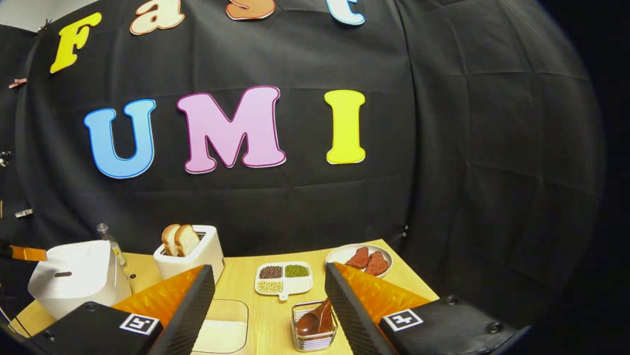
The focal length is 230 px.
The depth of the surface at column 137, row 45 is 0.497 m.
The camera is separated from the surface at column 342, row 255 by 0.696 m.
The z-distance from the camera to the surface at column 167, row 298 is 0.082 m.
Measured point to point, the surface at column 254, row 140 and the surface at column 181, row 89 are 0.324 m apart.
